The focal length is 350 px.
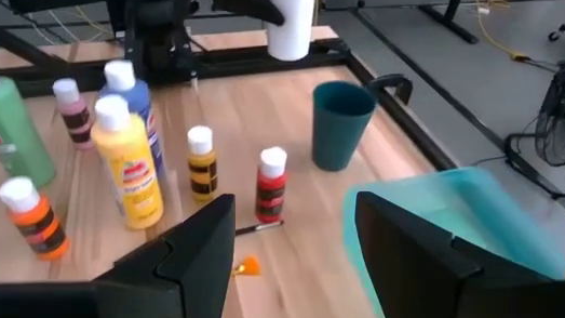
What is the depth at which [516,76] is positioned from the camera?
2525 millimetres

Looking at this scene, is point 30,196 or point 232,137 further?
point 232,137

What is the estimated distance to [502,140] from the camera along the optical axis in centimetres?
198.5

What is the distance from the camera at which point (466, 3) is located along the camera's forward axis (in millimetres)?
3518

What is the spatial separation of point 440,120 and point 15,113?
209.8 centimetres

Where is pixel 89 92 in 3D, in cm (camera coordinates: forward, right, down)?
(58.5, -33.4, -11.5)

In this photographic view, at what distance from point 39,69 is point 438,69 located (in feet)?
8.238

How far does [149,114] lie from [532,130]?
7.547 feet

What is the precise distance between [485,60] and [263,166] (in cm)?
288.3

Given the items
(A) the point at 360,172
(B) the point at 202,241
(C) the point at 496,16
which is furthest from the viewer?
(C) the point at 496,16

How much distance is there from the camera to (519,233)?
398mm

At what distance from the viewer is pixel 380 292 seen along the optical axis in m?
0.091

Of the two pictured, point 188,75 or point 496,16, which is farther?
point 496,16

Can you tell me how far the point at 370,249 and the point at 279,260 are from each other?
31.3cm

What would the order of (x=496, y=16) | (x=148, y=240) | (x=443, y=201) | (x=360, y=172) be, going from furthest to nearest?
(x=496, y=16) > (x=360, y=172) > (x=443, y=201) > (x=148, y=240)

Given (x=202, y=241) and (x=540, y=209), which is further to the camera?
(x=540, y=209)

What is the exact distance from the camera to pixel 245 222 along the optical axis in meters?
0.427

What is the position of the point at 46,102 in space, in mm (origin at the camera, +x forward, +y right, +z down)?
(555, -389, -93)

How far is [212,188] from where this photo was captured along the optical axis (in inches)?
16.95

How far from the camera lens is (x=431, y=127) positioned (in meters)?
2.015

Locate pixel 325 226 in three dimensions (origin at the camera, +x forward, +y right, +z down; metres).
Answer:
(0.433, 0.052, 0.082)

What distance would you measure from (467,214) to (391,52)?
246.2 centimetres

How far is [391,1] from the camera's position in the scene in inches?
132.44
